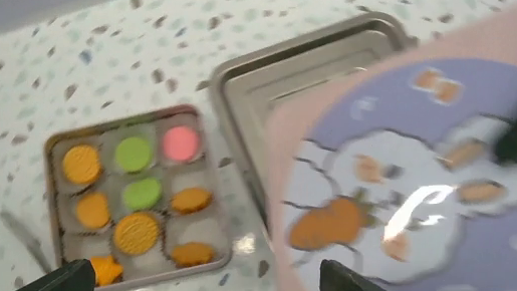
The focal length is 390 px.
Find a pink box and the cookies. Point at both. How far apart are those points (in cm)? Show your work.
Pink box: at (51, 200), depth ≈ 42.9 cm
Cookies: at (137, 232), depth ≈ 42.7 cm
Difference across the image ≈ 10.1 cm
Depth difference = 42.9 - 42.7 = 0.2 cm
Straight-line distance = √(difference across the image² + depth difference²) = √(10.1² + 0.2²) = 10.1 cm
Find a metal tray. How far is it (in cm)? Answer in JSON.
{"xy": [320, 69], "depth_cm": 49.6}
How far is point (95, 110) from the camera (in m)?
0.499
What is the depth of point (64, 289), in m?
0.122
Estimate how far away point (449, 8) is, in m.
0.506
